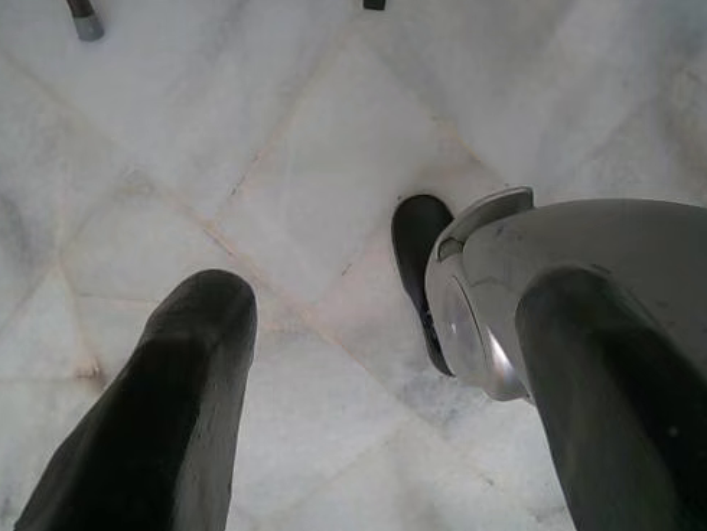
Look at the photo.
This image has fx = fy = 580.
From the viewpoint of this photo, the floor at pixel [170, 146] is 59.1 centimeters away.
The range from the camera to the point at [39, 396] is 63.4 centimeters.
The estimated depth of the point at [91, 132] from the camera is 58.9 centimeters.
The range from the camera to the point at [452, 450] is 62.8 centimeters.
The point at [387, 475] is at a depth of 63.5 centimeters.
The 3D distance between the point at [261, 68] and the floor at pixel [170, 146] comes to 12.3 centimeters.
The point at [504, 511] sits 63.7 centimeters from the camera.
